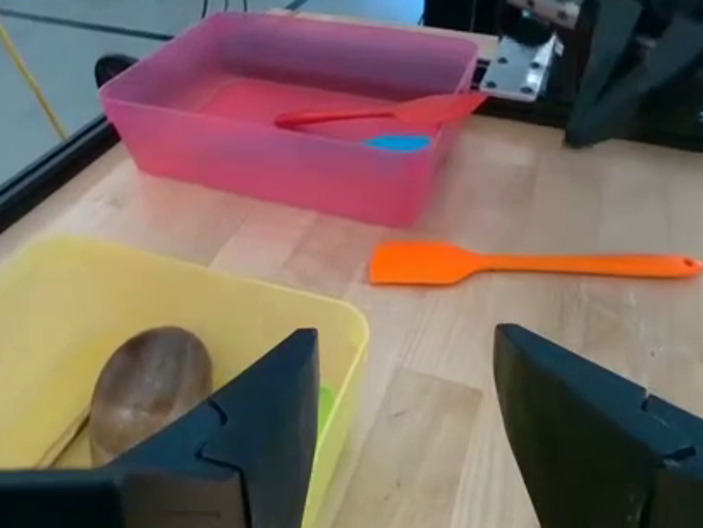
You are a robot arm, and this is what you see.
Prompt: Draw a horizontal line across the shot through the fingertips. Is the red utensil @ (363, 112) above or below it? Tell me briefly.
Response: The red utensil @ (363, 112) appears above the fingertips in the shot.

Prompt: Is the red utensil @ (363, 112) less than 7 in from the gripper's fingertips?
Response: No.

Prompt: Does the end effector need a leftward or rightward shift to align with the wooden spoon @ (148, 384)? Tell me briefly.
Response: Should be left.

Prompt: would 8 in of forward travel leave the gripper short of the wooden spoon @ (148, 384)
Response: No.

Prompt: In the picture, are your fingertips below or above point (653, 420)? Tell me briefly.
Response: In the picture, the fingertips are above point (653, 420).

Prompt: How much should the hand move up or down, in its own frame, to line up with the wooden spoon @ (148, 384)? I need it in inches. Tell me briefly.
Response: Just 4 in down.

